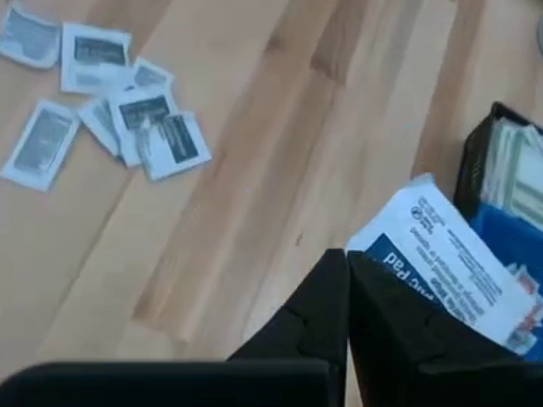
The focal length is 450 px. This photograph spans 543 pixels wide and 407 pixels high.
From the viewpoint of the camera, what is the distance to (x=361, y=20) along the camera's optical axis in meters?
0.45

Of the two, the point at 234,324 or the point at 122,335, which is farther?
the point at 234,324

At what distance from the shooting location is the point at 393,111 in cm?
43.3

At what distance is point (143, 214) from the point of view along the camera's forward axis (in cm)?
33.7

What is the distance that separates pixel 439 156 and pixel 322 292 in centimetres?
39.6

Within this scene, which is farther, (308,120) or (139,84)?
(308,120)

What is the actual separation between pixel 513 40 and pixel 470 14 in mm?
66

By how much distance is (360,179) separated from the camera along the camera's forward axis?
0.40 metres

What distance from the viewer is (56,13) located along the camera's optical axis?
1.161ft

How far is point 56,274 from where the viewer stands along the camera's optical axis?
0.31 m

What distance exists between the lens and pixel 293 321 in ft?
0.23

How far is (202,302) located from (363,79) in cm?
25.7

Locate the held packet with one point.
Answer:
(442,268)

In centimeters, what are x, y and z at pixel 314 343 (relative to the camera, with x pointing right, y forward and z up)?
(0.6, 6.3, -1.9)

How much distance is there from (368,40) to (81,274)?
33.9cm

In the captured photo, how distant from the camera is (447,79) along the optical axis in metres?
0.47

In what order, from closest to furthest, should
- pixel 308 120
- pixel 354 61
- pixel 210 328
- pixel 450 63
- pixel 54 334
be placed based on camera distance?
pixel 54 334
pixel 210 328
pixel 308 120
pixel 354 61
pixel 450 63

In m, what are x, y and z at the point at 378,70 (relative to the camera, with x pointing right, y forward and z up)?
(0.108, 0.441, 0.134)
